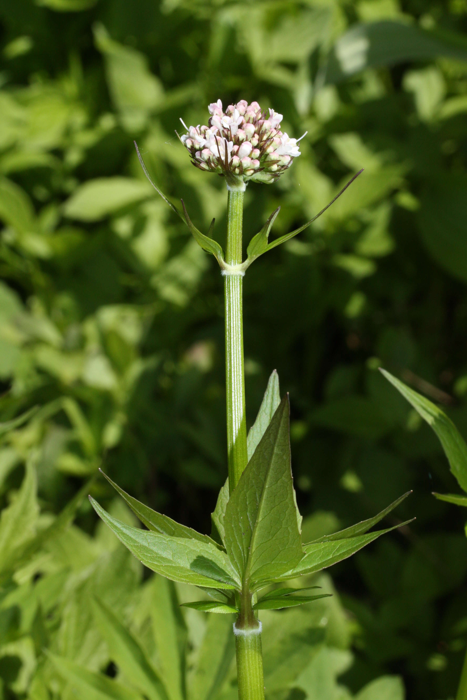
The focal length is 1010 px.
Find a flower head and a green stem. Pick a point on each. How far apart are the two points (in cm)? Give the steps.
Flower head: at (241, 143), depth ≈ 33.2 cm
Green stem: at (235, 345), depth ≈ 33.2 cm
Offset in the image plane ≈ 6.7 cm
Depth offset = 33.2 − 33.2 = 0.0 cm
Distance = √(offset in the image plane² + depth offset²) = √(6.7² + 0.0²) = 6.7 cm
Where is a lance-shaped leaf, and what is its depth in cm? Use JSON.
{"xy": [265, 510], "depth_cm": 32.6}
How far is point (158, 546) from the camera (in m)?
0.33
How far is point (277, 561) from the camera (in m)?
0.33
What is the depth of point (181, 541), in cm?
33.0
